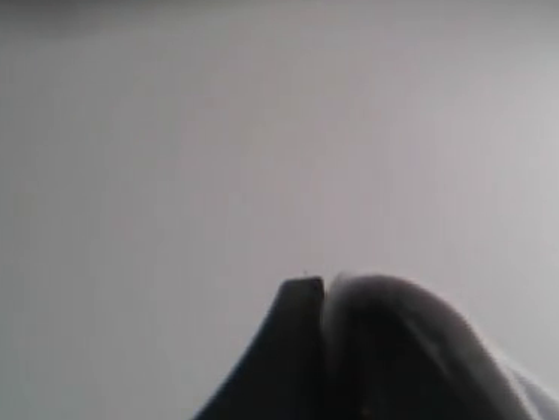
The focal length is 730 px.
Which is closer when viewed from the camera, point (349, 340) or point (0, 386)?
point (349, 340)

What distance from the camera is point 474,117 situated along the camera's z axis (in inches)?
45.40

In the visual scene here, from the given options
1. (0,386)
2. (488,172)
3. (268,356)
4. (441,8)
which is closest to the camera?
(268,356)

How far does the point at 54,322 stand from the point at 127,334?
0.262ft

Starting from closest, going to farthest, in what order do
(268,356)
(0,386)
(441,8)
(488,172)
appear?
1. (268,356)
2. (0,386)
3. (488,172)
4. (441,8)

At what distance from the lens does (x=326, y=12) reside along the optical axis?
4.649 ft

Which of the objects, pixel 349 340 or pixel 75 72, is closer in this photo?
pixel 349 340

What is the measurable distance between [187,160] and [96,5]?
52.5cm

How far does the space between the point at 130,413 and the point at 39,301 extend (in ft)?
0.600

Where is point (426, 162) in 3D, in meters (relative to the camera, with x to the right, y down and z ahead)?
(0.214, -0.069, 1.058)

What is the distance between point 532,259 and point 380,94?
0.405 metres

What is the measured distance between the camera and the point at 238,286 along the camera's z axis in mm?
866

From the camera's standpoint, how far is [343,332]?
102 mm

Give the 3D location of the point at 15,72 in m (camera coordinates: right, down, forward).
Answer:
(-0.424, -0.223, 1.203)

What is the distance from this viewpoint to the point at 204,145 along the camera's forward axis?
106.9 centimetres

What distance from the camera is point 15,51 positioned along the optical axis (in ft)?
4.111

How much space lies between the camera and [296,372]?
0.088 metres

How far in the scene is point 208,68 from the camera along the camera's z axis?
4.048ft

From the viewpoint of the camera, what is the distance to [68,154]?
1.040 m

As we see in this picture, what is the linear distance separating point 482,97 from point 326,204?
1.303 feet

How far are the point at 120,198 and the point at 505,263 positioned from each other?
0.498 m

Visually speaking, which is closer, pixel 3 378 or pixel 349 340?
pixel 349 340

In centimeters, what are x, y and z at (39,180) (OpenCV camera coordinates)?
(-31.5, -4.1, 99.5)
